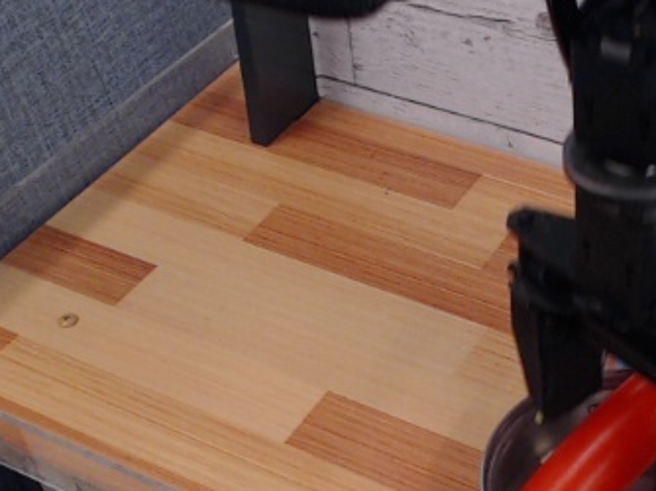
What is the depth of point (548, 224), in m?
0.366
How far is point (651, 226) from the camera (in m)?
0.309
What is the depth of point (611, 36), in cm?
28.7
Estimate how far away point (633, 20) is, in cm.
29.2
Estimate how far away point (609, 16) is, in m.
0.295
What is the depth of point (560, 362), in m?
0.382
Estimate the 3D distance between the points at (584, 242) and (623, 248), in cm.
1.6
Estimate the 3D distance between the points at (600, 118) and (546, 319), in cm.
8.3
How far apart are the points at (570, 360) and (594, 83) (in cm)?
11.4
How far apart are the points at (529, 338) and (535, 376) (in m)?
0.016
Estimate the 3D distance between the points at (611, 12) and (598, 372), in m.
0.137
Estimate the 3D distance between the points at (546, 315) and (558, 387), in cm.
3.3
